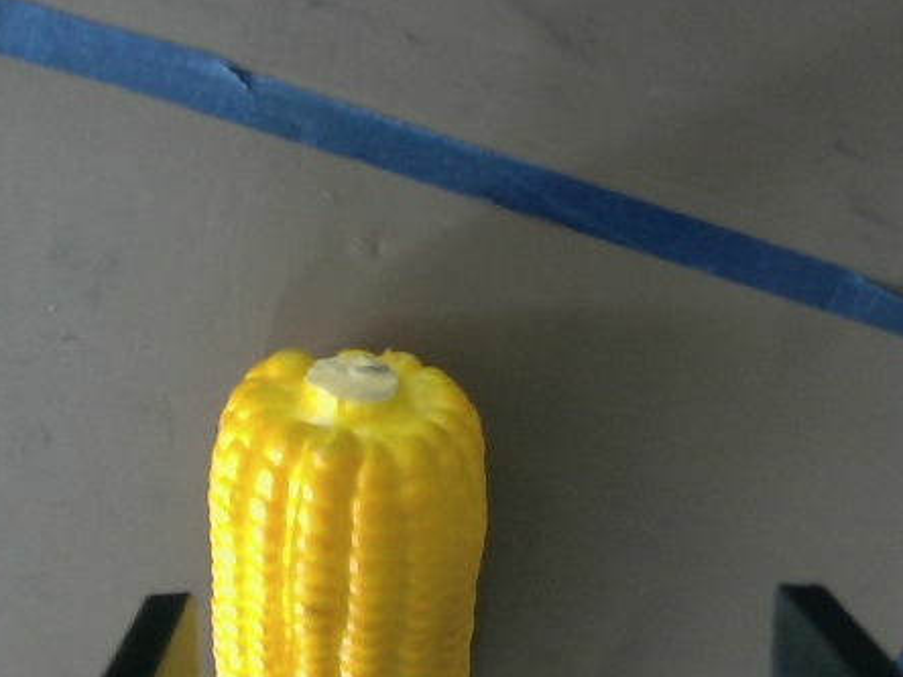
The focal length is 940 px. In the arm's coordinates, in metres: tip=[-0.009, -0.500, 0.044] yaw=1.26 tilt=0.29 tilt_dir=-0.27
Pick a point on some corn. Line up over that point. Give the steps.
Corn: pixel (346, 478)
Going straight down, the gripper lands at: (473, 584)
Gap right in the image ≈ -0.021 m
Gap up in the image ≈ 0.026 m
Image right, in the arm's axes = (cos(yaw), sin(yaw)) = (cos(1.26), sin(1.26)) = (0.306, 0.952)
Image up, in the arm's axes = (-sin(yaw), cos(yaw)) = (-0.952, 0.306)
Move = gap right · image right + gap up · image up = -0.021 · (0.306, 0.952) + 0.026 · (-0.952, 0.306) = (-0.031, -0.012) m
Target = tip + move = (-0.009, -0.500) + (-0.031, -0.012) = (-0.040, -0.512) m
Length of the move = √((-0.031)² + (-0.012)²) = 0.033 m
Already lined up (within 0.02 m)? 0.033 ≥ 0.02, so no
